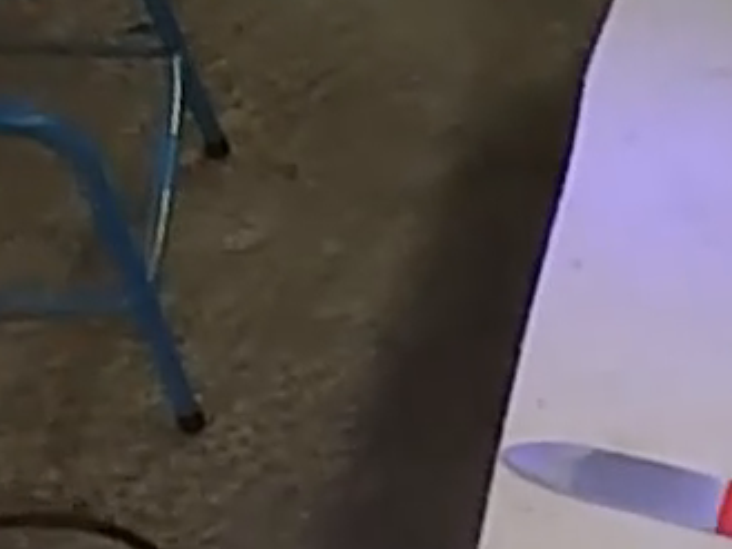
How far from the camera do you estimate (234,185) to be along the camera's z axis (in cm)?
162.0

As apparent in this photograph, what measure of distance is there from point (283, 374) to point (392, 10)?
542mm

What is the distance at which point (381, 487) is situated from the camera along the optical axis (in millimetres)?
1385

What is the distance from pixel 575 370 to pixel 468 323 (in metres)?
0.943

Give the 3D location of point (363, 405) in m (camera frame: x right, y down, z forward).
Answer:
(-0.001, 0.123, 1.450)

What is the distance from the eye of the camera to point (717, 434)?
524mm

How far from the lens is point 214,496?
1376mm

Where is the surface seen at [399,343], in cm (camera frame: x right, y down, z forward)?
(3.3, 6.7, 148.8)

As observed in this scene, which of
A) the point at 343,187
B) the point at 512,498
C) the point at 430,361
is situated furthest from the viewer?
the point at 343,187

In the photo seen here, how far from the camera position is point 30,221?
1.607m

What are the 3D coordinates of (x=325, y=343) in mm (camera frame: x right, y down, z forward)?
(-38, 67, 1495)

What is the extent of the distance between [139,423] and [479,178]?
44.0 cm

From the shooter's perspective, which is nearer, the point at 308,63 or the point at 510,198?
the point at 510,198

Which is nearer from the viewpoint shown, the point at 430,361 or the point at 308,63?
the point at 430,361

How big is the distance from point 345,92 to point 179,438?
0.497 m

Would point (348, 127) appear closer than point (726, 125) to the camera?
No

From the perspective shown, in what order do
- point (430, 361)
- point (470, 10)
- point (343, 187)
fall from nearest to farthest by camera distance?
point (430, 361)
point (343, 187)
point (470, 10)

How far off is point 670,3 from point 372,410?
806 millimetres

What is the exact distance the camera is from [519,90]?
1.709 metres

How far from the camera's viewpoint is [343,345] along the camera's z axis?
4.907 feet

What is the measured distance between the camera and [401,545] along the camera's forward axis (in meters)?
1.339

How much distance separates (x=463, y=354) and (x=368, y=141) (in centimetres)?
32.4

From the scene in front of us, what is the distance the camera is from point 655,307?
1.859ft
